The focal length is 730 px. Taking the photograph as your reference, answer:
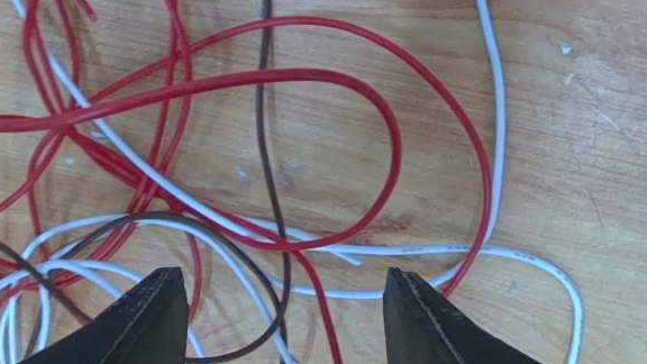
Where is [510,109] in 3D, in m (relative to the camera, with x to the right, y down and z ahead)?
(0.043, -0.017, 0.170)

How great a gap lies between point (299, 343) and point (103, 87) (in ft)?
0.283

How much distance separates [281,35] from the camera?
0.173 meters

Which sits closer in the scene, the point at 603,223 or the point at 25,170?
the point at 603,223

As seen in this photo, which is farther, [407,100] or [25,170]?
[25,170]

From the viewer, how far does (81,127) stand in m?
0.190

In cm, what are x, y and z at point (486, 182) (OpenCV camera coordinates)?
(3.7, 0.0, 17.0)

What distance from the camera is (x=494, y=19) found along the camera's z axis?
164mm

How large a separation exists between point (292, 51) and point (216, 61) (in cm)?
2.0

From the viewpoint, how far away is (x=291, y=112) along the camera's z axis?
0.586ft

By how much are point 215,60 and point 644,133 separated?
101 millimetres

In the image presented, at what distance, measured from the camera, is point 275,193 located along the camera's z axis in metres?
0.182

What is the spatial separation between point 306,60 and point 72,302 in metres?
0.100

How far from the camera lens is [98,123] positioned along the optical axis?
0.181 metres

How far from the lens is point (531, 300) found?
183 mm

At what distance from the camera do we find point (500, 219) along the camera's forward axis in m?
0.178

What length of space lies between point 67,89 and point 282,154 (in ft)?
0.186

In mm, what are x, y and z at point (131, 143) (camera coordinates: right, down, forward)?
(-51, -10, 190)

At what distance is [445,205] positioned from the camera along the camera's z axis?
17.9cm
